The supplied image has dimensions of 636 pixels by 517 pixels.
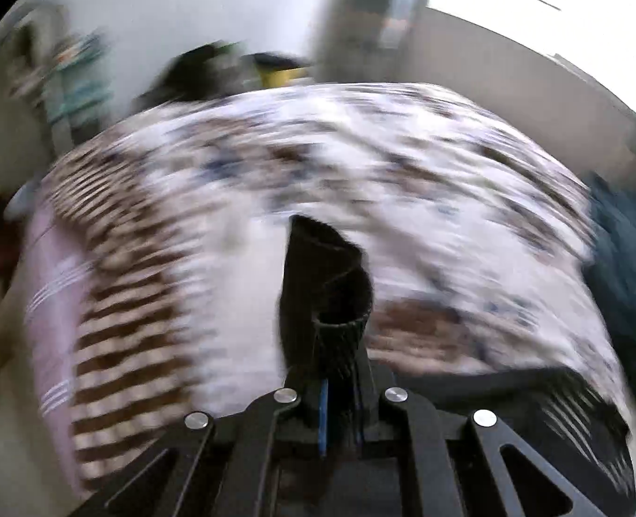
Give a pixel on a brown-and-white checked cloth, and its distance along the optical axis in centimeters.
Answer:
(123, 296), 24.3 centimeters

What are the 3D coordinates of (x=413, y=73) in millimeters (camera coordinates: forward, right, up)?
(1515, 604, 1212)

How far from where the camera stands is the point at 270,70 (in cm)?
134.9

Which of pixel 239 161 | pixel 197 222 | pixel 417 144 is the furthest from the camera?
pixel 417 144

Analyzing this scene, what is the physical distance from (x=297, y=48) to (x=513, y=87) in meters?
1.390

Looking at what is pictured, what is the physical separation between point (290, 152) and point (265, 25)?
65.07 inches

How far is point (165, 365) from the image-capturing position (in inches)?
8.45

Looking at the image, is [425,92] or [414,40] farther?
[414,40]

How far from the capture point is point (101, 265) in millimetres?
257

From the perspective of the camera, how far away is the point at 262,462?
0.051 m

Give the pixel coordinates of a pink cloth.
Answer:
(48, 310)

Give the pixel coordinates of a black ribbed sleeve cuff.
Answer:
(329,292)

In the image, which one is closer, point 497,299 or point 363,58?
point 497,299

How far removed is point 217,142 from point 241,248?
0.798 feet

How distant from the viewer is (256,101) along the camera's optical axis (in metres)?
0.592

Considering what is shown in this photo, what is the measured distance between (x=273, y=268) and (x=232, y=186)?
0.485ft

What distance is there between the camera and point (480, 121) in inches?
32.09

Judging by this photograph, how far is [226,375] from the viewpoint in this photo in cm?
22.4

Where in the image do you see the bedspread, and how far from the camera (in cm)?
(380, 170), 45.6 cm

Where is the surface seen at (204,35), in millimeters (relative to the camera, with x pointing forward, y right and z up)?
(1266, -719, 1365)

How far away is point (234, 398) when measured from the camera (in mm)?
213
